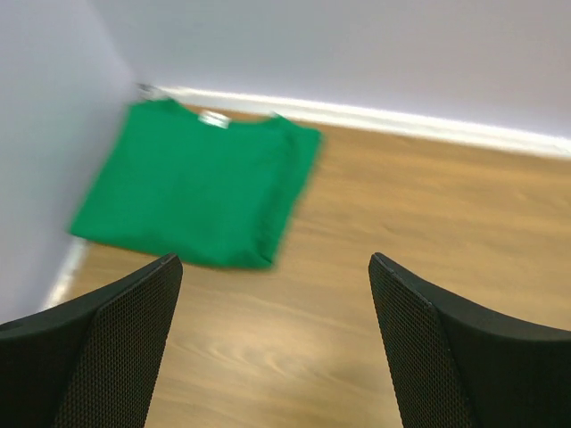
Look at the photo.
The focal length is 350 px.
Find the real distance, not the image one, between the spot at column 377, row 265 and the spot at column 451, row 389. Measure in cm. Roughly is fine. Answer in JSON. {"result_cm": 7}
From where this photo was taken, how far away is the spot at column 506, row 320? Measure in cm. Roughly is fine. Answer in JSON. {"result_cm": 8}
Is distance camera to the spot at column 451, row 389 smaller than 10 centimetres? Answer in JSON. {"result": true}
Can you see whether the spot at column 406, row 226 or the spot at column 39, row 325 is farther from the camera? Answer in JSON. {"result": "spot at column 406, row 226"}
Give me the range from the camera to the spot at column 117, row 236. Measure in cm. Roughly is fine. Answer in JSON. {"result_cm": 41}
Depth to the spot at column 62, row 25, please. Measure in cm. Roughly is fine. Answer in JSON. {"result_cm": 40}
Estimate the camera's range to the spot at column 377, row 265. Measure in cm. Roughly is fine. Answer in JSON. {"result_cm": 14}
